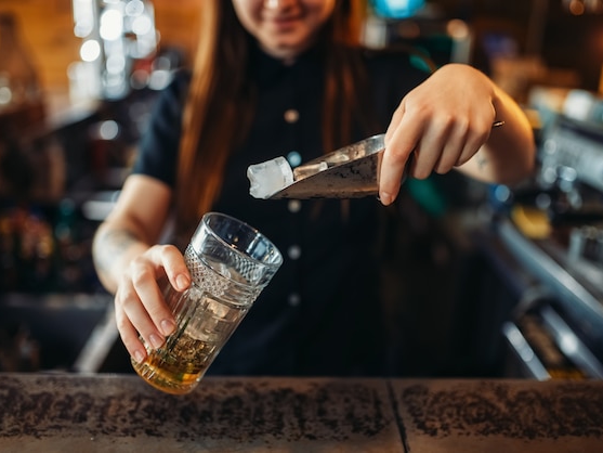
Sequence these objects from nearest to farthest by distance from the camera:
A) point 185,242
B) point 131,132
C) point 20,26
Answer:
1. point 185,242
2. point 131,132
3. point 20,26

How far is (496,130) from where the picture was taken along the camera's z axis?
1.07 metres

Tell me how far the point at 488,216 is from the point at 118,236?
2.11 metres

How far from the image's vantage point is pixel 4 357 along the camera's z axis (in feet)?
5.06

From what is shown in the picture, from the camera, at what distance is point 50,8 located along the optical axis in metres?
7.33

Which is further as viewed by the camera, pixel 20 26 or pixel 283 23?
pixel 20 26

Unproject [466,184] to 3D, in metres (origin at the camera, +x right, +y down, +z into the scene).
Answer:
(1.01, -0.26, 3.96)

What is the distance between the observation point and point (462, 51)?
13.7ft

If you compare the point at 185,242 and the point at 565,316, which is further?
the point at 565,316

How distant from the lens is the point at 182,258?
79 cm

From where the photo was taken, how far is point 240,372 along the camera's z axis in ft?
4.95

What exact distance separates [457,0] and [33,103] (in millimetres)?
3179

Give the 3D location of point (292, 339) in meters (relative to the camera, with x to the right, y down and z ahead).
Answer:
(-0.02, 0.26, 1.47)

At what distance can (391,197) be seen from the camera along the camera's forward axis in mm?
784

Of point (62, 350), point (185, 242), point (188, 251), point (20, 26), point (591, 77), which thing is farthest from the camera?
point (20, 26)

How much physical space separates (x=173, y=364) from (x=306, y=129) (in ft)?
2.65

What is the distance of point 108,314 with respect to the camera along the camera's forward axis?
1783 mm

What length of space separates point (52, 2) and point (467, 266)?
20.3 ft

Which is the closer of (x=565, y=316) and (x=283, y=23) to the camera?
(x=283, y=23)

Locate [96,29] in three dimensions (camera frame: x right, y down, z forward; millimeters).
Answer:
(-2320, -2228, 7229)

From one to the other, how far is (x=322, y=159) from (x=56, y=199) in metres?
2.29

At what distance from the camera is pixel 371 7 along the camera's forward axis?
564 cm

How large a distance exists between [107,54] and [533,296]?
639 centimetres
